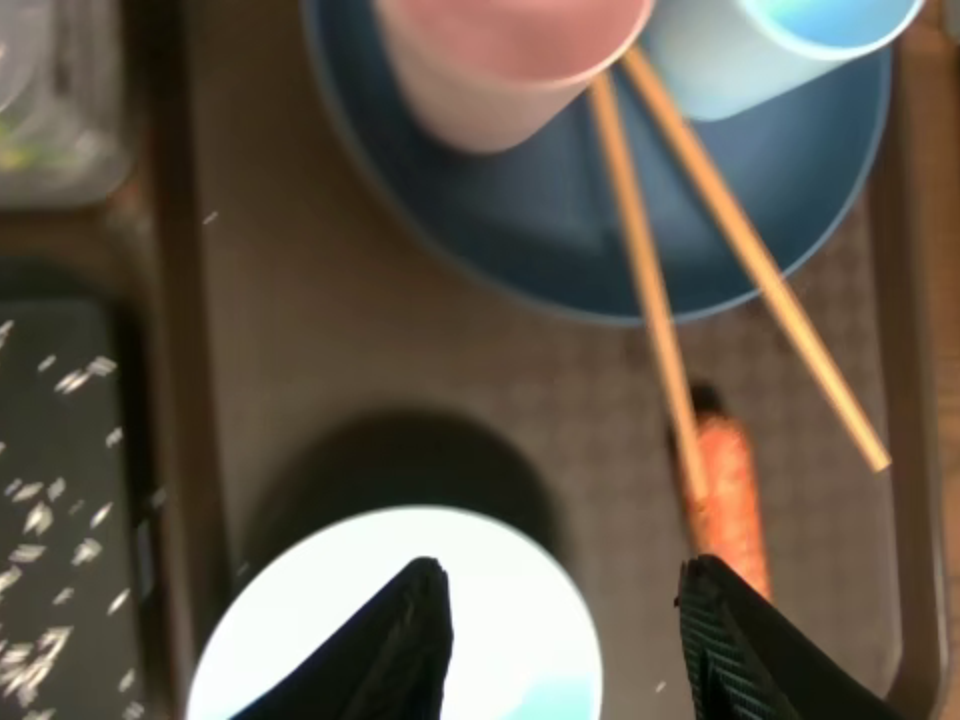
Question: If the camera pans right, does the light blue cup seen at (739, 51) leave the frame earlier or later than whatever is at the centre right now?
Answer: Later

Question: If the camera image is displayed rotated a half-turn, which side, left or right, would the light blue cup seen at (739, 51) be on relative to the pink cup seen at (495, 59)?
Answer: Left

